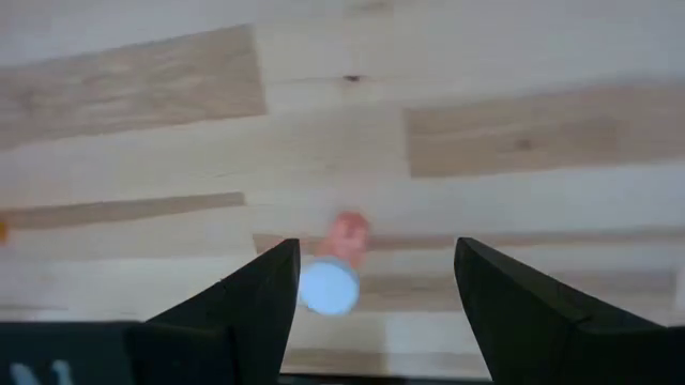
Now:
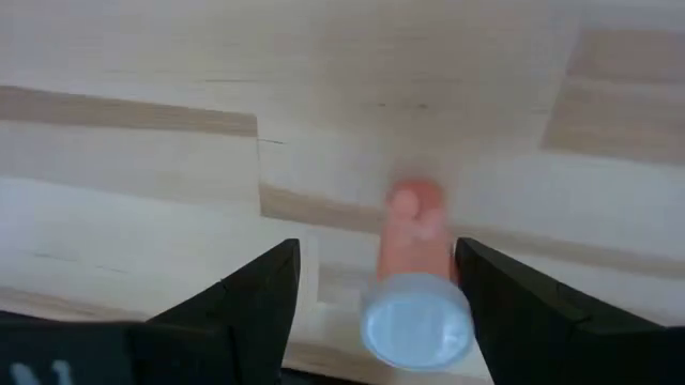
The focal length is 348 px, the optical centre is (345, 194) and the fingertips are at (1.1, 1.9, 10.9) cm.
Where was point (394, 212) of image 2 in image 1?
[335, 235]
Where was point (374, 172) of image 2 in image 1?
[320, 212]
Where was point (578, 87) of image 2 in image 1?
[416, 139]
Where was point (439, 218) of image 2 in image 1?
[363, 235]
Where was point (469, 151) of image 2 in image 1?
[370, 186]
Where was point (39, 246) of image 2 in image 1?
[105, 306]
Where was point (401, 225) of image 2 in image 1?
[339, 243]
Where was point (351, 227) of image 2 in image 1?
[316, 252]
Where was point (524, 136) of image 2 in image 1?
[398, 171]
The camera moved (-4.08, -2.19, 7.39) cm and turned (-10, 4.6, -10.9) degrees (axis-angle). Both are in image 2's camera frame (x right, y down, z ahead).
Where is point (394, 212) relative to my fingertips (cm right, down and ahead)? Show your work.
In image 1: (335, 235)
Lens distortion: small
Corrected for the turn = (335, 235) rotated by (10, -4.6, 10.9) degrees = (305, 169)
Shift in x = 305 - 394 = -89 px
Pixels from centre = 305 - 345 = -40 px
Depth = (focal length * move right - pixels from centre * move ahead) / shift = (348 * (-4.08) - (-40) * 7.39) / (-89) = (-1419.84 - (-295.6)) / (-89) = -1124.24 / (-89) = 12.6 cm
Right of the camera = (x - centre x) * depth / focal length = (394 - 345) * 12.6 / 348 = 1.8 cm
Down from the camera = (y - centre y) * depth / focal length = (212 - 194) * 12.6 / 348 = 0.7 cm
From the fingertips = (right, down, depth) - fingertips = (1.8, 0.7, 12.6) - (1.1, 1.9, 10.9) = (0.7, -1.2, 1.7) cm
Between the fingers? no
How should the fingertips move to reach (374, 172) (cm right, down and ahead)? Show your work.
In image 1: (320, 212)
Lens distortion: small
Corrected for the turn = (320, 212) rotated by (10, -4.6, 10.9) degrees = (294, 143)
Shift in x = 294 - 374 = -80 px
Pixels from centre = 294 - 345 = -51 px
Depth = (focal length * move right - pixels from centre * move ahead) / shift = (348 * (-4.08) - (-51) * 7.39) / (-80) = (-1419.84 - (-376.89)) / (-80) = -1042.95 / (-80) = 13.0 cm
Right of the camera = (x - centre x) * depth / focal length = (374 - 345) * 13.0 / 348 = 1.1 cm
Down from the camera = (y - centre y) * depth / focal length = (172 - 194) * 13.0 / 348 = -0.8 cm
From the fingertips = (right, down, depth) - fingertips = (1.1, -0.8, 13.0) - (1.1, 1.9, 10.9) = (0.0, -2.7, 2.1) cm
Between the fingers? no
